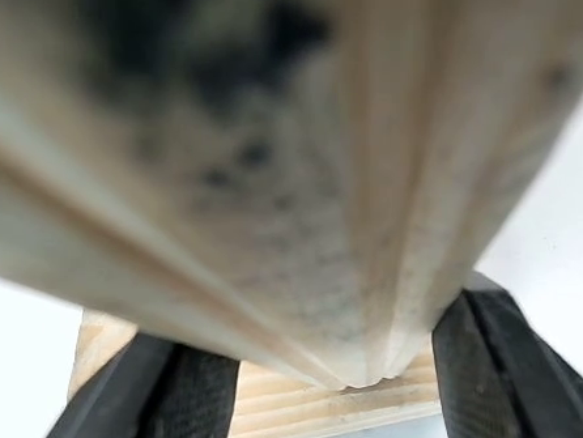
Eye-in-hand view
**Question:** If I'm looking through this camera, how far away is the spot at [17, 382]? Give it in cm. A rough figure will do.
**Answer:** 27

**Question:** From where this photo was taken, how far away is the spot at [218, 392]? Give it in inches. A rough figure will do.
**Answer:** 3

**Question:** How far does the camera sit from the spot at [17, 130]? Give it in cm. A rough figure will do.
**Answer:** 4

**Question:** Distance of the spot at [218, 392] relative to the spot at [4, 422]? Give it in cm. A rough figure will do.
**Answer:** 27

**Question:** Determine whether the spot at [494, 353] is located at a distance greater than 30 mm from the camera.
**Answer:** Yes.

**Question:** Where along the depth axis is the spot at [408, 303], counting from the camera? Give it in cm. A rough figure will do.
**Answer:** 6

